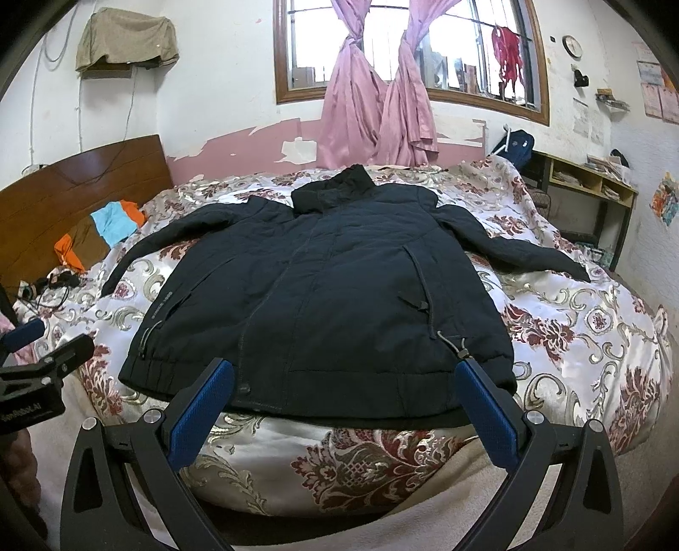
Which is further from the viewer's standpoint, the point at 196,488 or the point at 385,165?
the point at 385,165

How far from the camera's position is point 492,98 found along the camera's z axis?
1.08 metres

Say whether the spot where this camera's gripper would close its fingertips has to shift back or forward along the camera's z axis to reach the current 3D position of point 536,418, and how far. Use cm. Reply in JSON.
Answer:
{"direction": "back", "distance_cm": 7.0}

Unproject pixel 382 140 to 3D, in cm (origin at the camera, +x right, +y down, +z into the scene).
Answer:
(22.6, -80.2, 127.3)

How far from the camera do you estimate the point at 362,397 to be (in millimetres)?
215

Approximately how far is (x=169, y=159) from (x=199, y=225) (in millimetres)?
1486

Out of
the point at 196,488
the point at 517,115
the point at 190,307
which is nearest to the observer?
the point at 196,488

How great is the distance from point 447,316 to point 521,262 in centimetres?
35.2

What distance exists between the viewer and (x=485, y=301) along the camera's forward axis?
28.6cm

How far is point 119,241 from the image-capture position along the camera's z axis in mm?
796

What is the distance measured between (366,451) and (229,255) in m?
0.39

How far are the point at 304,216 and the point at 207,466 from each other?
1.926ft

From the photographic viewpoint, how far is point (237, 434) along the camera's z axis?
236mm

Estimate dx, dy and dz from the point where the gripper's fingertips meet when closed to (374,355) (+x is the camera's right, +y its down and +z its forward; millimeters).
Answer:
(28, 26, 100)

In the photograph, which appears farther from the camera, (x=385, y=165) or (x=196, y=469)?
(x=385, y=165)

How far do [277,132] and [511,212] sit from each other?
1.32 meters

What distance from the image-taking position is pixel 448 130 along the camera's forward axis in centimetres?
124.5

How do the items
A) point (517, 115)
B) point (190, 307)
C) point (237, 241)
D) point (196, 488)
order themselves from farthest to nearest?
point (517, 115) > point (237, 241) > point (190, 307) > point (196, 488)

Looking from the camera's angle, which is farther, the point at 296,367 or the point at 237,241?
the point at 237,241

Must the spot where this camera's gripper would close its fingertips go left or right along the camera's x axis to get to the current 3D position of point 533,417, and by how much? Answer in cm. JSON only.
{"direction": "right", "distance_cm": 6.1}

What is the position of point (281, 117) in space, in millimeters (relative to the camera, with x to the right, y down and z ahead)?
(-354, -1000, 1283)

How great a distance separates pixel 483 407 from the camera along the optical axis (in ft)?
0.25

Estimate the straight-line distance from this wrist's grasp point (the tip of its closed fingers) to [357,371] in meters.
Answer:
0.10

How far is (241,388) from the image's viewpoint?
229 millimetres

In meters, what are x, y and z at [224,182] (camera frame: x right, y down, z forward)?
(-0.634, -0.562, 1.237)

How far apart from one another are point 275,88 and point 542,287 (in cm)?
160.8

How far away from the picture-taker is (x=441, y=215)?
51.7cm
